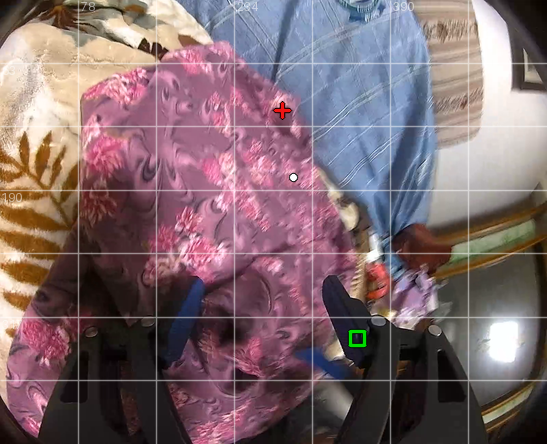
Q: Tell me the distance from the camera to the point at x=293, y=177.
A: The estimated depth of the point at x=293, y=177 from the camera is 0.312 metres.
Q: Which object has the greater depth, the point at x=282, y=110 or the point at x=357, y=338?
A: Given the point at x=282, y=110 and the point at x=357, y=338, the farther one from the lens is the point at x=282, y=110.
